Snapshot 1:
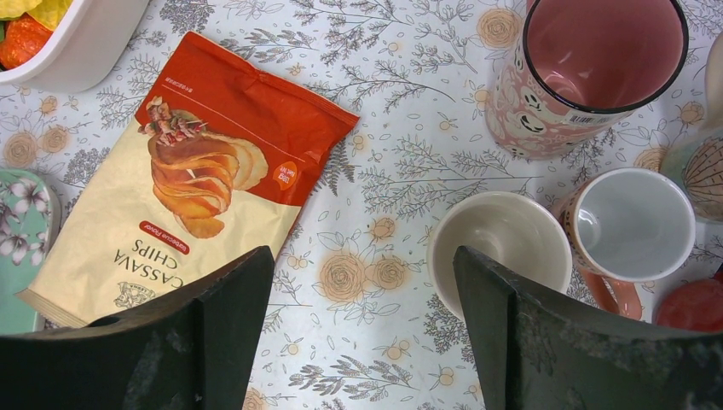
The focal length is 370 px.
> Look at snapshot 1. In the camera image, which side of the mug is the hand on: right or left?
left
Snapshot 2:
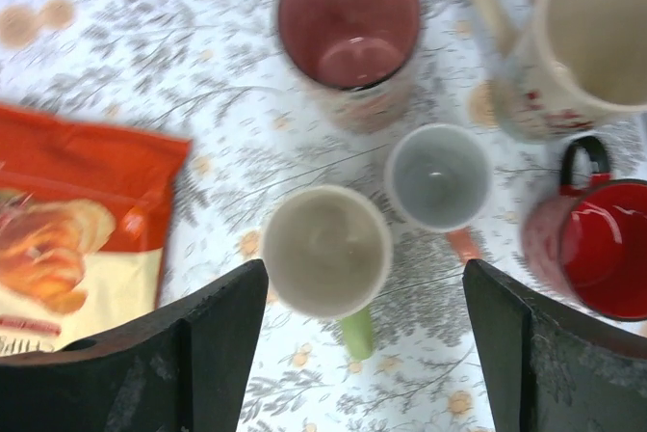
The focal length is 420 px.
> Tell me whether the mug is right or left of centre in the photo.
right
